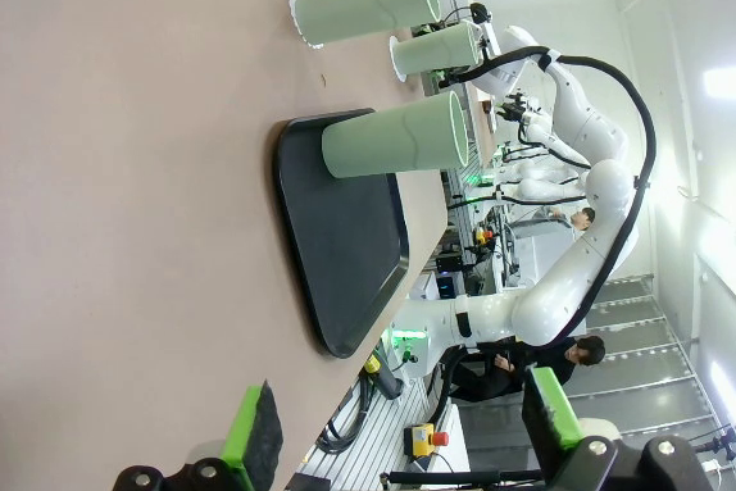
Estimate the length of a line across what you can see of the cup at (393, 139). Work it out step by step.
True size ≈ 6.8 cm
Endpoints: (388, 111), (400, 171)
Size in the image = √((400 - 388)² + (171 - 111)²) = 61 px
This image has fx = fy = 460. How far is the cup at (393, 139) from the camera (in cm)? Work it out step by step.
Distance = focal length · true size / size in the image = 460 · 6.8 / 61 = 51.3 cm
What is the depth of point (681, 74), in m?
3.357
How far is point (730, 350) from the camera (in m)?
3.068
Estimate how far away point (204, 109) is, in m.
0.339
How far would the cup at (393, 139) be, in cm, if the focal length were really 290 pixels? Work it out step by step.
Distance = focal length · true size / size in the image = 290 · 6.8 / 61 = 32.3 cm
